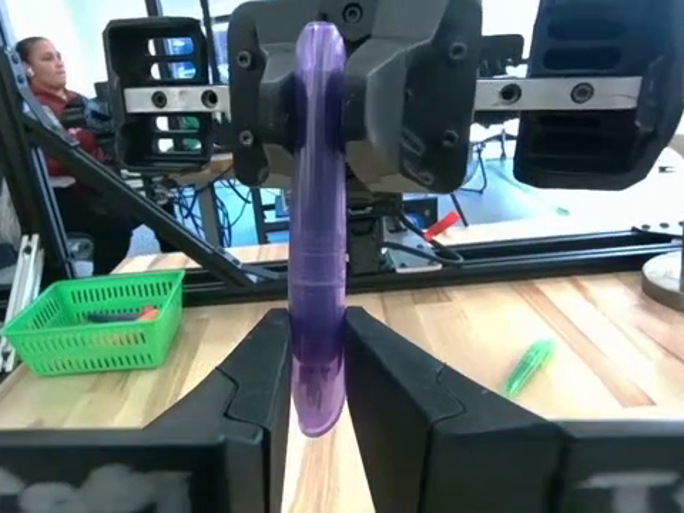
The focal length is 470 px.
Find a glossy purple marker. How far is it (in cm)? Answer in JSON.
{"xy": [318, 184], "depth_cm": 9.5}
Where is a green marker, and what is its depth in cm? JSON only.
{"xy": [540, 351], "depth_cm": 37.4}
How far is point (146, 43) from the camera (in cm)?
17.4
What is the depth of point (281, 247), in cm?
67.5
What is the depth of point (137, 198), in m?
0.504
